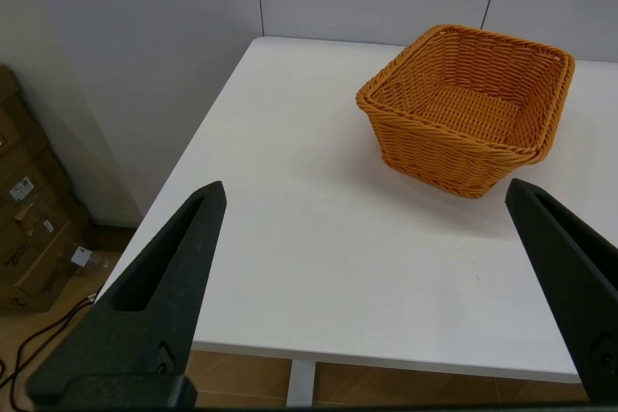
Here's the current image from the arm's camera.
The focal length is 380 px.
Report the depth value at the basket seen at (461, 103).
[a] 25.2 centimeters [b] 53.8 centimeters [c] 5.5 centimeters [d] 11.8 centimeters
[b] 53.8 centimeters
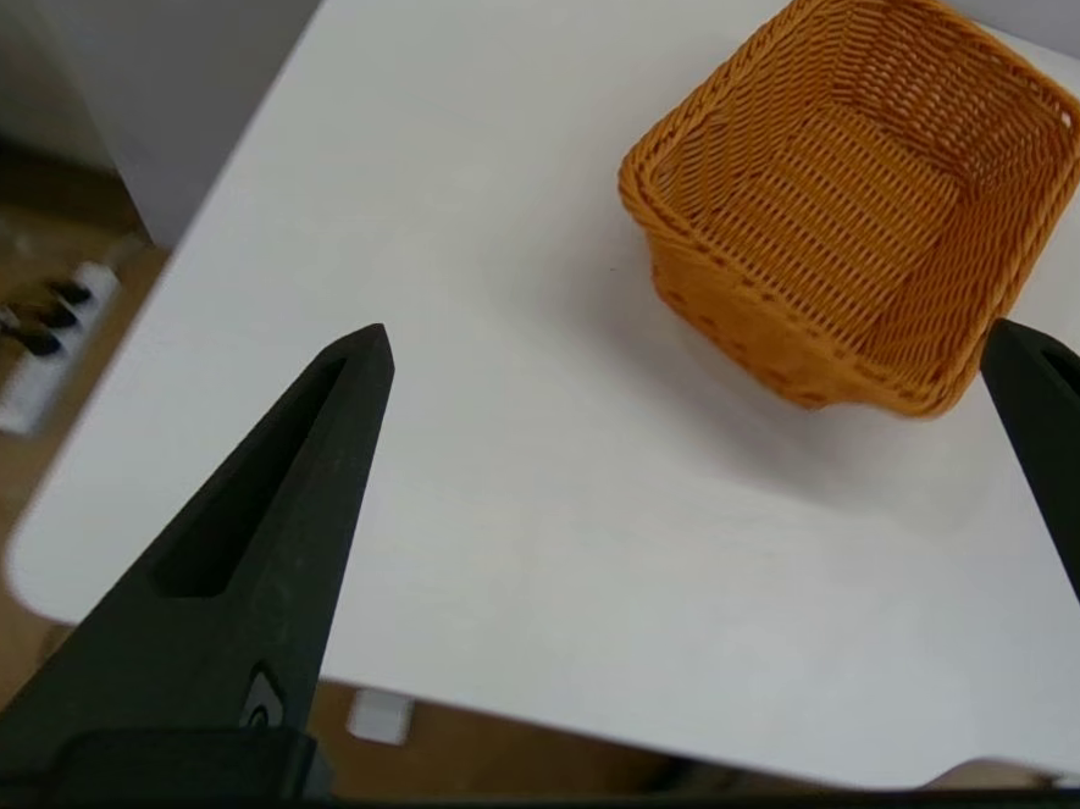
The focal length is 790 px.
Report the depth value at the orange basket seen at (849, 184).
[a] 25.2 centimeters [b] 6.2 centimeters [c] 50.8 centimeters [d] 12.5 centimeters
[c] 50.8 centimeters
